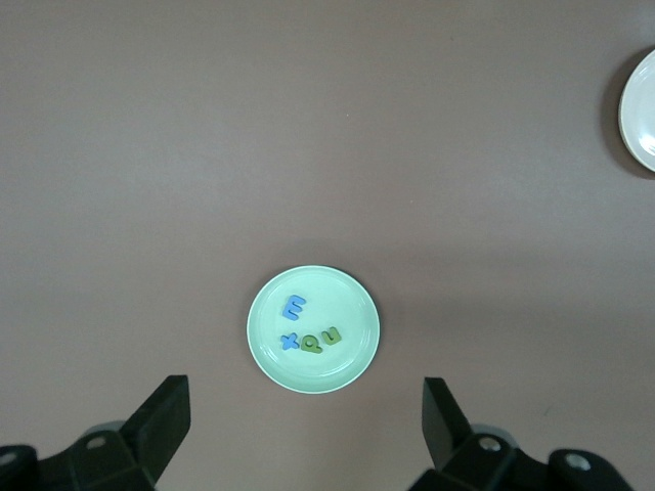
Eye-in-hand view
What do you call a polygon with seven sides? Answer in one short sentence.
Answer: A polygon with seven sides is called a heptagon.
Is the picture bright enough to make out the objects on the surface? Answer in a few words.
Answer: Yes, bright enough
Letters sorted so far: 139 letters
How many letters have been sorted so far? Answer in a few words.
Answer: 139 letters
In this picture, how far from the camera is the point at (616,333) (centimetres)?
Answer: 62.7 cm
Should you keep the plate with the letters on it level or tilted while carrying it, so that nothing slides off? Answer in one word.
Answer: Level
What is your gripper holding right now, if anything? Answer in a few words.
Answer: Nothing, it's empty
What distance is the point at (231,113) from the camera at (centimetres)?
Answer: 58.4 cm
